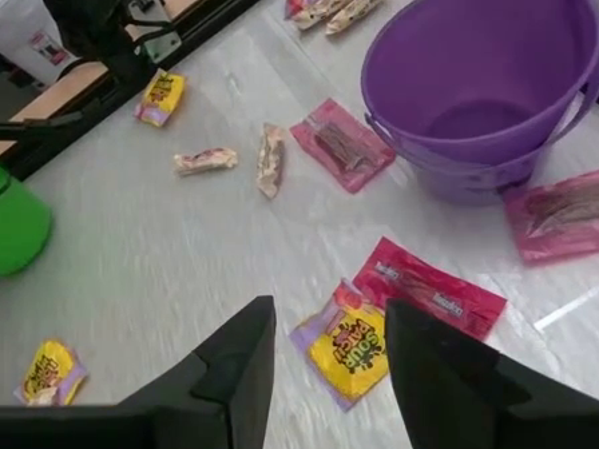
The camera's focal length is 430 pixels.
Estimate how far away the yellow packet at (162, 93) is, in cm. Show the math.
True size ≈ 7.4 cm
Endpoints: (148, 122), (173, 73)
Apparent size = √((173 − 148)² + (122 − 73)²) = 55 px
Distance = focal length × true size / apparent size = 430 × 7.4 / 55 = 57.9 cm
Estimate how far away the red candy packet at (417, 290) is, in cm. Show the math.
True size ≈ 10.9 cm
Endpoints: (365, 264), (491, 327)
Apparent size = √((491 − 365)² + (327 − 264)²) = 141 px
Distance = focal length × true size / apparent size = 430 × 10.9 / 141 = 33.2 cm
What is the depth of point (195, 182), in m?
0.506
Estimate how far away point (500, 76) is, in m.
0.361
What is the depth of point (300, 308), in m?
0.387
